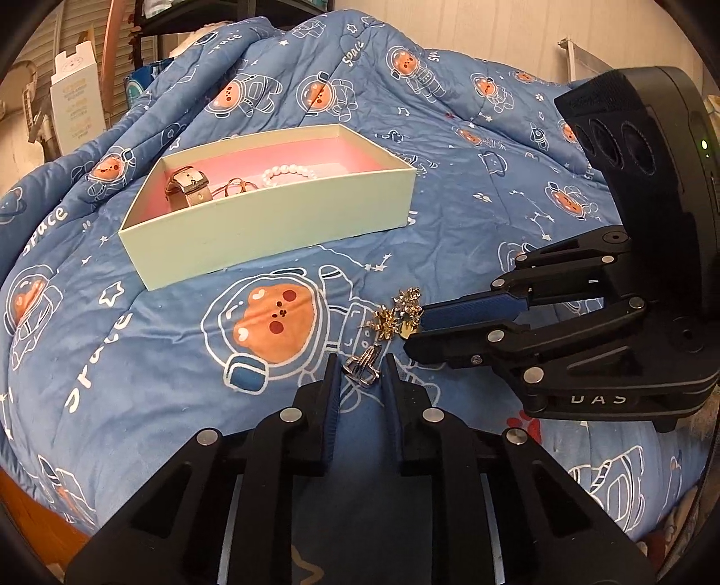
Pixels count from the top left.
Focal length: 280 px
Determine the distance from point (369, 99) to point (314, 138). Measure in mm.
221 millimetres
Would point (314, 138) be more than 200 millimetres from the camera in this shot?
yep
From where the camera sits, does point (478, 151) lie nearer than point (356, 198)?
nope
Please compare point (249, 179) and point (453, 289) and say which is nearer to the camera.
point (453, 289)
